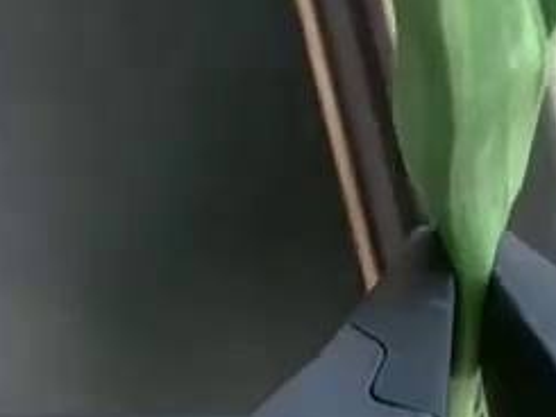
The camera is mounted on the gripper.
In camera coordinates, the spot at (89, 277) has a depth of 24 centimetres.
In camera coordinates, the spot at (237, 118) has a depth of 24 centimetres.
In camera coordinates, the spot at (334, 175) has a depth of 24 centimetres.
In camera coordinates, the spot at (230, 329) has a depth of 24 centimetres.
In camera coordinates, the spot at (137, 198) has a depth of 24 centimetres.
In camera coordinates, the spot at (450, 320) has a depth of 8 centimetres.
